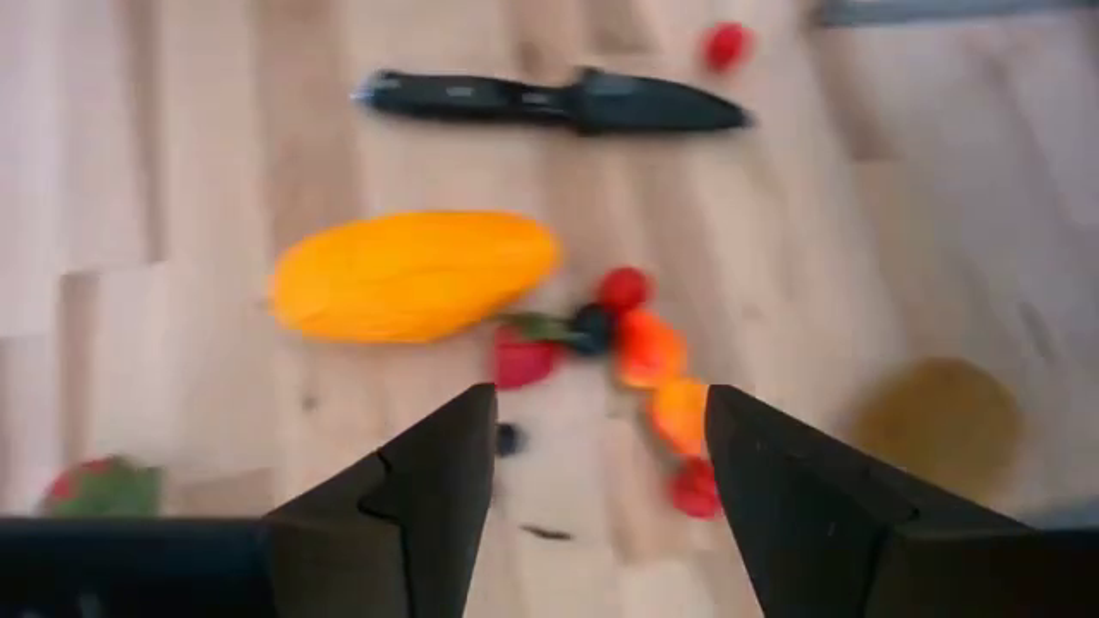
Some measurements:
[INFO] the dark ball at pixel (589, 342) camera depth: 10 inches
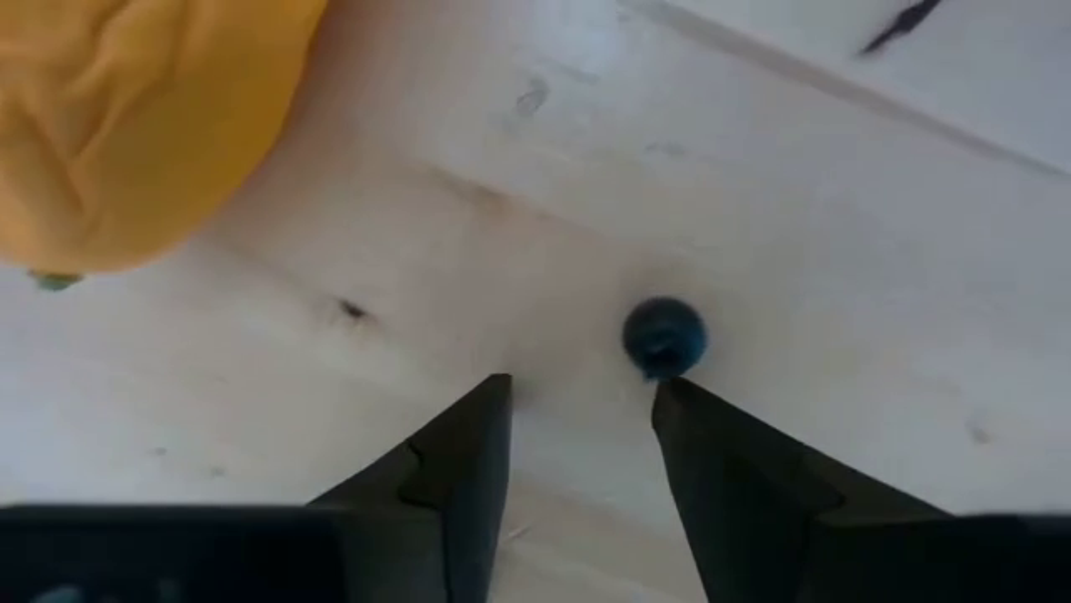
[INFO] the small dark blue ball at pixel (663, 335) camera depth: 4 inches
